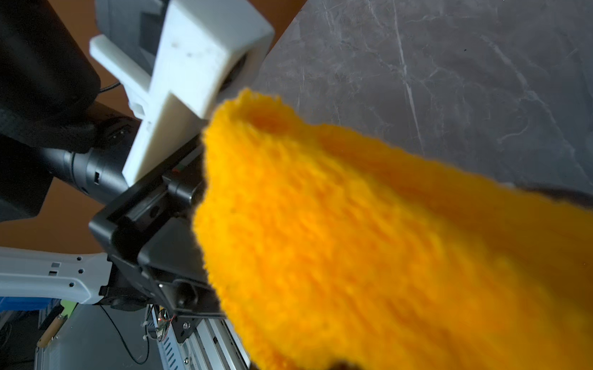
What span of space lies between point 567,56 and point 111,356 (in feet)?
3.054

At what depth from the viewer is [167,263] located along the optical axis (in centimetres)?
10.2

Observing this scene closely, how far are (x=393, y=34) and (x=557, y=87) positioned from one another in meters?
0.263

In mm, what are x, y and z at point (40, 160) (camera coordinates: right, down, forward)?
(-176, -15, 162)

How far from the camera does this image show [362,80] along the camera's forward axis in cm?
45.8

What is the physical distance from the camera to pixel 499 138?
1.013 ft

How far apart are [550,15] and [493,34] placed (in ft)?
0.196

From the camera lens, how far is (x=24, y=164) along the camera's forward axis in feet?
0.511

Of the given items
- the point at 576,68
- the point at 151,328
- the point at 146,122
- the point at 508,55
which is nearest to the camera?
the point at 146,122

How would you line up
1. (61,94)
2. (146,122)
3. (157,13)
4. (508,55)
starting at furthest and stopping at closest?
1. (508,55)
2. (61,94)
3. (146,122)
4. (157,13)

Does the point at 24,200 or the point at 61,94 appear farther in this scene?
the point at 24,200

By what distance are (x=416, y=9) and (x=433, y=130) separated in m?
0.257

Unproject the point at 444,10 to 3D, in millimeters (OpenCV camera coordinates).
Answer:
(256, -282, 424)

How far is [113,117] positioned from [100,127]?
11mm

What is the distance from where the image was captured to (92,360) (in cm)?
55.2

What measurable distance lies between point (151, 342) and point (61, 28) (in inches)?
21.40

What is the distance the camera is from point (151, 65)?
0.084m

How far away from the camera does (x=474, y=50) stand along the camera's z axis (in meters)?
0.369

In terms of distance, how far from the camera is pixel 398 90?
1.345ft

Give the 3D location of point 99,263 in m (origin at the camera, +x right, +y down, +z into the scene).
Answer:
(-0.315, 0.118, 0.375)

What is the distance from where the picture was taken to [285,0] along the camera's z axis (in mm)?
675

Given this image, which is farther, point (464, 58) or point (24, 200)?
point (464, 58)

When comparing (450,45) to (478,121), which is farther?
(450,45)
